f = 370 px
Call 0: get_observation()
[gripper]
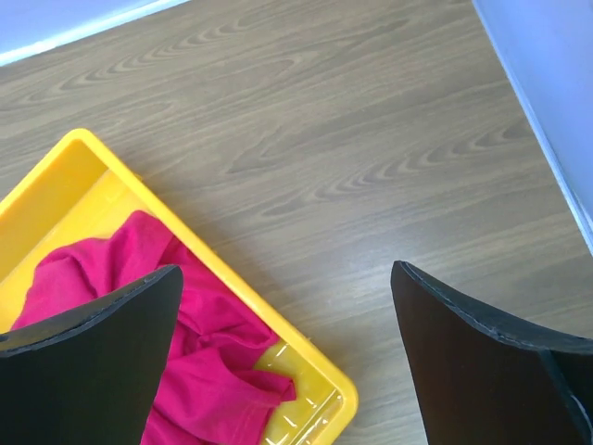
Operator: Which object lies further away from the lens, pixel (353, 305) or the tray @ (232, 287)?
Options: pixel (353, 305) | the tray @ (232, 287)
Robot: pixel (353, 305)
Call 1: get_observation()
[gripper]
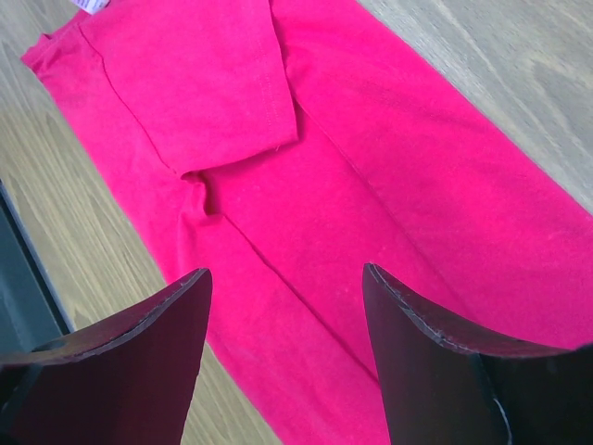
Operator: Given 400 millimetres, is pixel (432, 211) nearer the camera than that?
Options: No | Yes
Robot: Yes
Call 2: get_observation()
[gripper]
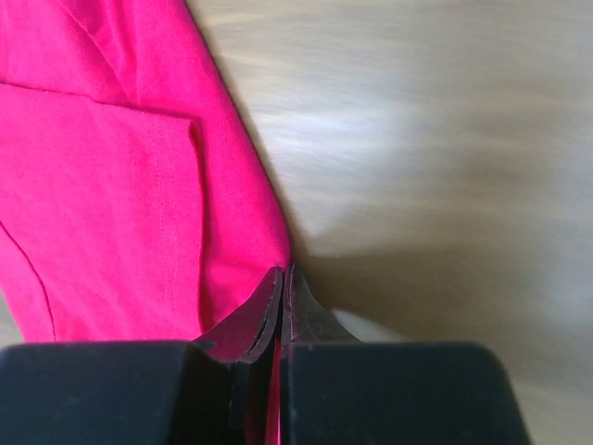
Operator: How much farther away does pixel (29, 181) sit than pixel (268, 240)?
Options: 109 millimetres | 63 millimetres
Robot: 63 millimetres
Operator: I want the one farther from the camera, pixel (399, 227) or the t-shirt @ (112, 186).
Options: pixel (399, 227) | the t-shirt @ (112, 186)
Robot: the t-shirt @ (112, 186)
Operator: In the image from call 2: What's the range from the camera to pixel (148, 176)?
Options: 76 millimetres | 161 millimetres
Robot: 161 millimetres
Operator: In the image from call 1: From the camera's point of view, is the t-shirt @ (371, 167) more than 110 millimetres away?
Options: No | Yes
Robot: Yes
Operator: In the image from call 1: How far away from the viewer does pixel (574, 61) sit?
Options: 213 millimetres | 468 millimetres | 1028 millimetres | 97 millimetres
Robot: 213 millimetres
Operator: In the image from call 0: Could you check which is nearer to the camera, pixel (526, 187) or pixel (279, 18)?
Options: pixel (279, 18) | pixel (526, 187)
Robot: pixel (526, 187)
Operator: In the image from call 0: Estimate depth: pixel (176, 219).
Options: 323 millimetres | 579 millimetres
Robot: 323 millimetres
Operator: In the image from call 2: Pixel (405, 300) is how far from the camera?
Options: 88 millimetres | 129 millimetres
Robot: 129 millimetres
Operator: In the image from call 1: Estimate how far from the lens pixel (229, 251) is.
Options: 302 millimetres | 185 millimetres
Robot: 302 millimetres
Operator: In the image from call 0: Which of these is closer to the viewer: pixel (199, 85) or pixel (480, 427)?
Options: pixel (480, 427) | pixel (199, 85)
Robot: pixel (480, 427)
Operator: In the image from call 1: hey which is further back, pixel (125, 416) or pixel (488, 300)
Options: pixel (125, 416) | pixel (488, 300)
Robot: pixel (488, 300)
